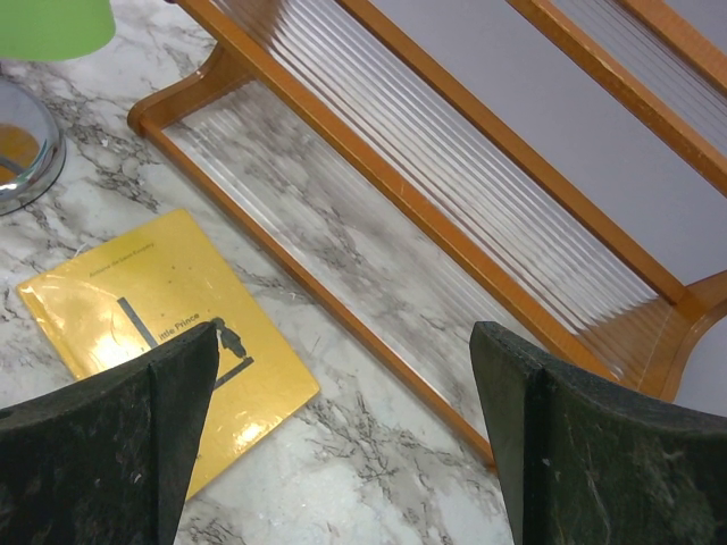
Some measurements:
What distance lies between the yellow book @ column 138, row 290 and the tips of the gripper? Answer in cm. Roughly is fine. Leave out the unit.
29
